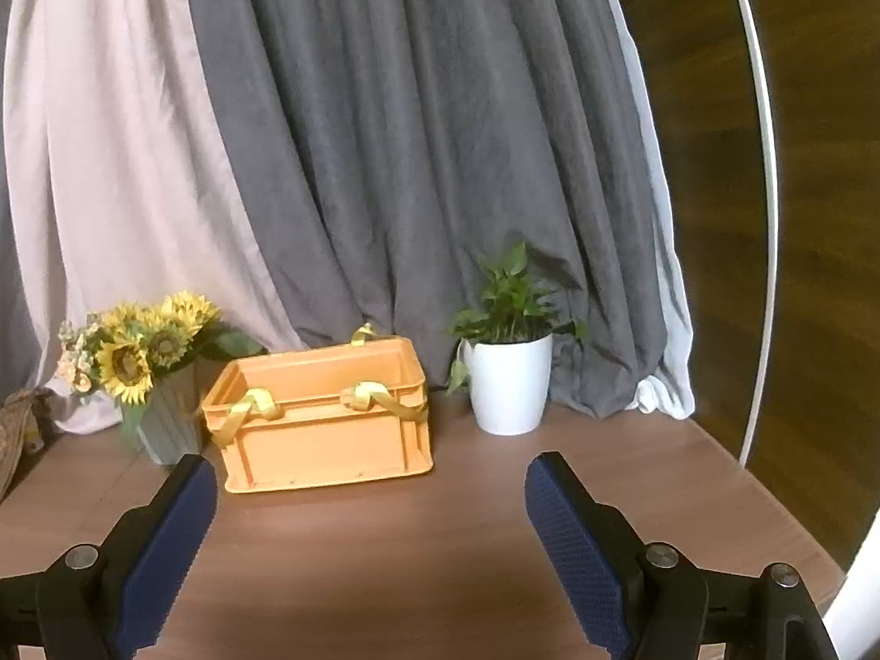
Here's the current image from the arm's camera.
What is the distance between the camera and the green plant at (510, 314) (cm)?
66.5 centimetres
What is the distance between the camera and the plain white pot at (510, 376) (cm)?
65.3 centimetres
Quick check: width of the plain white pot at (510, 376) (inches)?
4.8 inches
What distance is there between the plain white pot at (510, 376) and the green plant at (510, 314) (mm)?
90 millimetres
